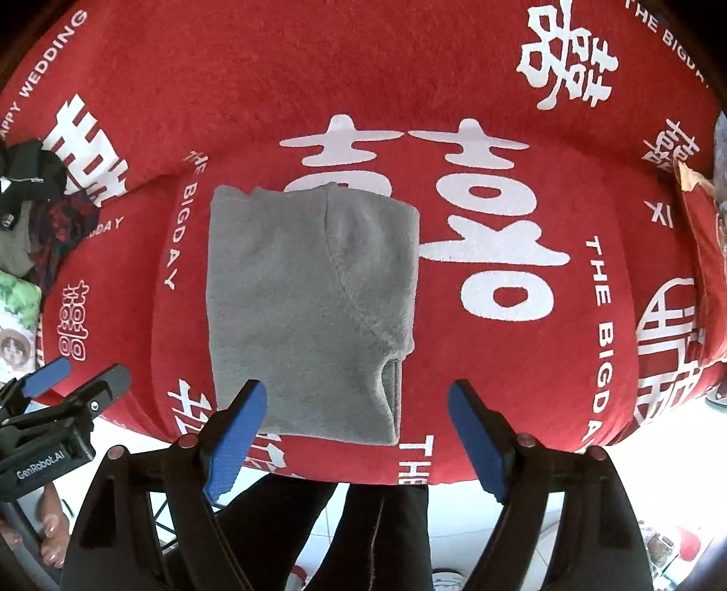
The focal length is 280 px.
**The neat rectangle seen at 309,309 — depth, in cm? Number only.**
27.5

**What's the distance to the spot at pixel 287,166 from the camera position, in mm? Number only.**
374

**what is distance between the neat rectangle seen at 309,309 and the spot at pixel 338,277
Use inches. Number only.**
1.7

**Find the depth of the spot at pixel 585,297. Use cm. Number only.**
28.7

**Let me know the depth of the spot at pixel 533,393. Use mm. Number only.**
283

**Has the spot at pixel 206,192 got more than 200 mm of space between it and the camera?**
Yep

